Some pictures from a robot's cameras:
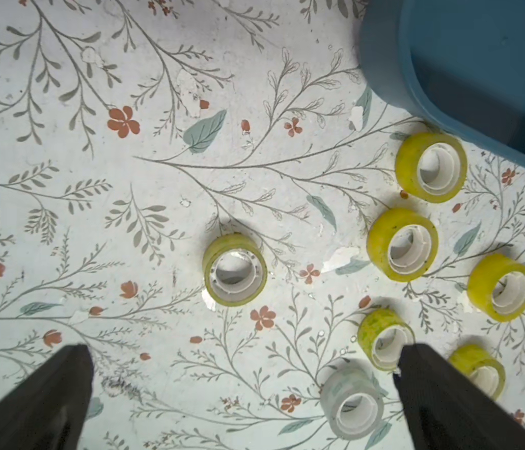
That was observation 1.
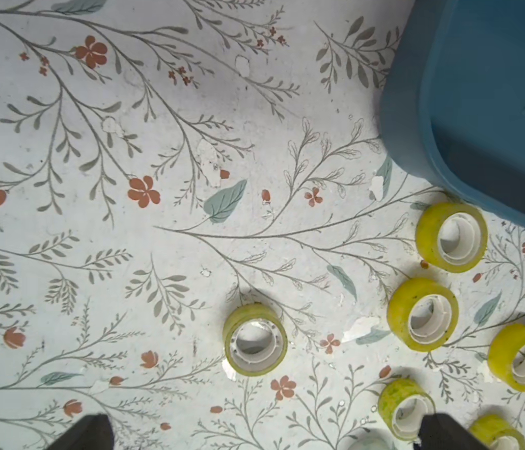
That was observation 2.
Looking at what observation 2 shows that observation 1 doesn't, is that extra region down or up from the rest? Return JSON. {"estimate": "up"}
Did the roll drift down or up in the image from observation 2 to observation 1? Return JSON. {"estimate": "up"}
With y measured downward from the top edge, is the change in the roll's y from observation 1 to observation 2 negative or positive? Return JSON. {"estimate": "positive"}
